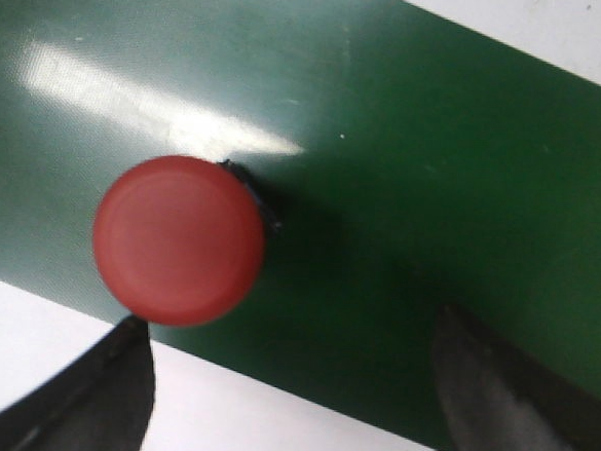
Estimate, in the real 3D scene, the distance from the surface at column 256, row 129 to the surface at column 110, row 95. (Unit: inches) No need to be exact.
2
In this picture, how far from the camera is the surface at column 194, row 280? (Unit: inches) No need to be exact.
4
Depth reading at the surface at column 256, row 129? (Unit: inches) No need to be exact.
7
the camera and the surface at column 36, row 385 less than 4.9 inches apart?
nope
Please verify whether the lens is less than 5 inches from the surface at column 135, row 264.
yep
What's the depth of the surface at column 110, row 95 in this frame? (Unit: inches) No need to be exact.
7
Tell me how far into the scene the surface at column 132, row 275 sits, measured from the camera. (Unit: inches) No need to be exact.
4
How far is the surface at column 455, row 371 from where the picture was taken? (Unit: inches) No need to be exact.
4
